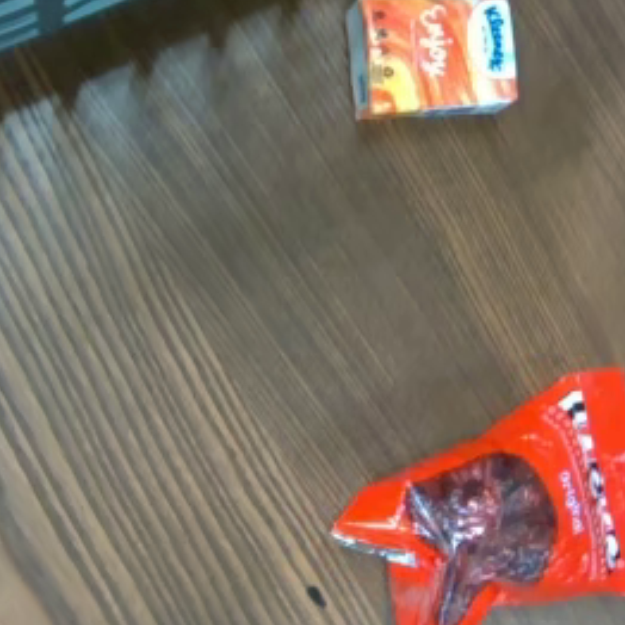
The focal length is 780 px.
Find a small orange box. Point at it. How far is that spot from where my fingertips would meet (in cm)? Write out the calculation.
Where the fingertips would meet: pixel (274, 600), depth ≈ 9.5 cm
Small orange box: pixel (432, 39), depth ≈ 34.6 cm
Ahead = object depth - fingertip depth = 34.6 - 9.5 = 25.1 cm
Right of the fingertips ≈ 6.8 cm
Down from the fingertips ≈ -16.2 cm
Total distance = √(ahead² + right² + down²) = √(25.1² + 6.8² + (-16.2)²) = 30.6 cm
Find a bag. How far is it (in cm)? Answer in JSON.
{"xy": [511, 523], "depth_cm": 34.0}
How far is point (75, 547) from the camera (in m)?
0.342
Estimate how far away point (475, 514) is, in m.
0.337
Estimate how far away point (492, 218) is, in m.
0.384
